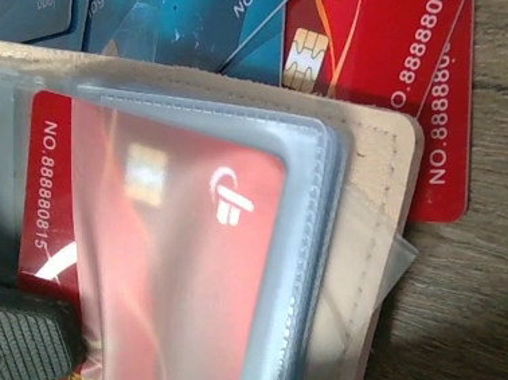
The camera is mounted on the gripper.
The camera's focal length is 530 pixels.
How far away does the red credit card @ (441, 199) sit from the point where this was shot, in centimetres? 8.4
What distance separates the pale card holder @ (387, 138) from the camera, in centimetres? 8.5
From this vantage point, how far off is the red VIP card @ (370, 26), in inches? 3.5
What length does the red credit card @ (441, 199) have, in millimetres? 32
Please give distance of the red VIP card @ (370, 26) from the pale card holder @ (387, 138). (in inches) 0.8
